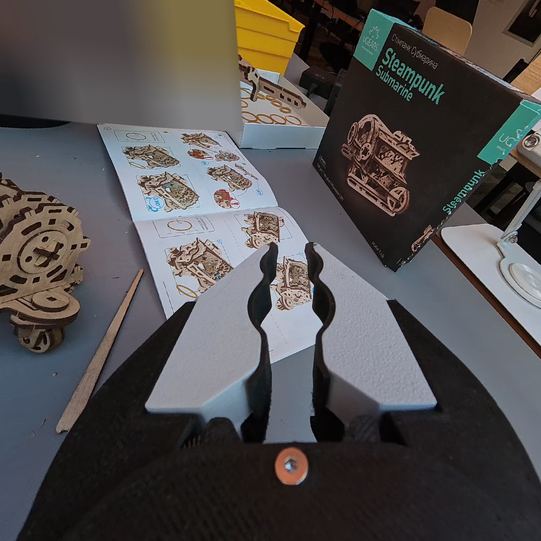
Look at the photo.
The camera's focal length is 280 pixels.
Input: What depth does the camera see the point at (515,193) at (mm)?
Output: Looks like 2868 mm.
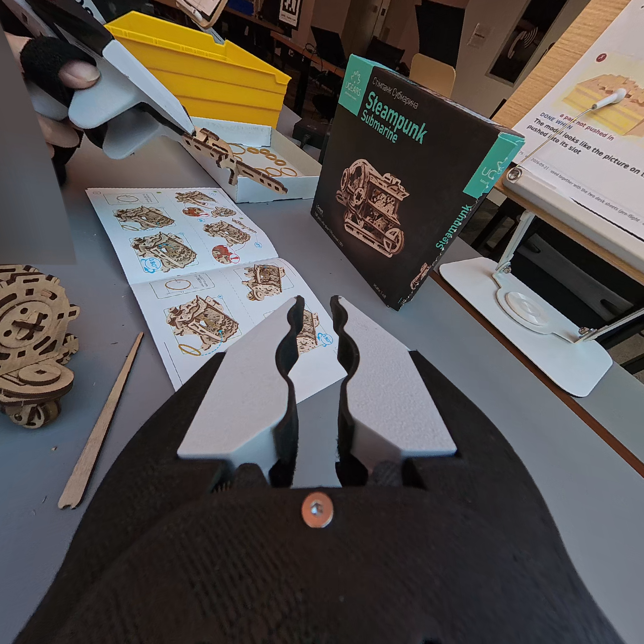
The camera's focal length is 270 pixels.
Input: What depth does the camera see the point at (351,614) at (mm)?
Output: Looks like 39 mm.
